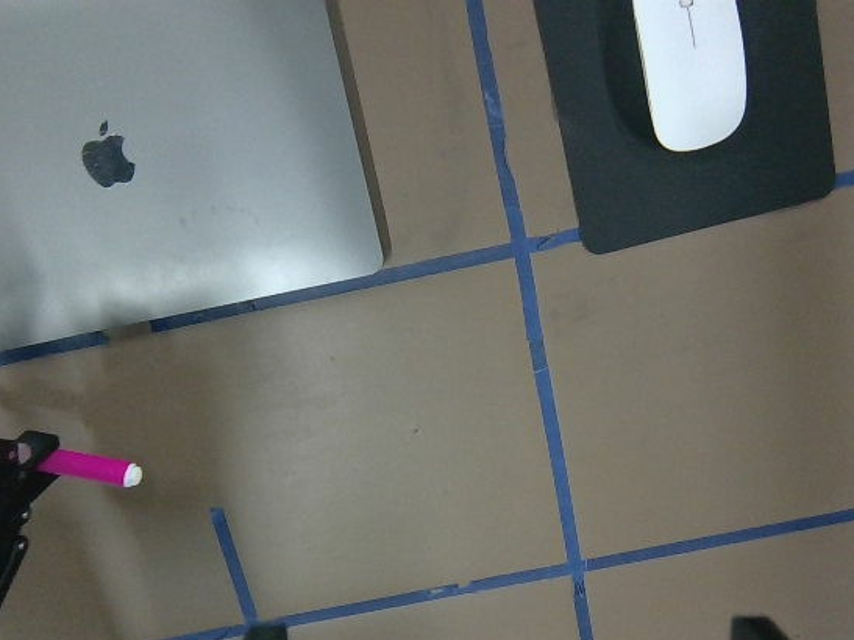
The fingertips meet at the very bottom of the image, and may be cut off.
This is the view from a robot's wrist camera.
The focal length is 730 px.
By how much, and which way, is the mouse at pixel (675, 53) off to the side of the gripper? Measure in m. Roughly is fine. Right 0.11 m.
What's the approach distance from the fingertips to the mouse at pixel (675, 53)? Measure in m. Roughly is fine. 0.28 m.
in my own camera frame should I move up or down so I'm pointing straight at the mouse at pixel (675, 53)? Up.
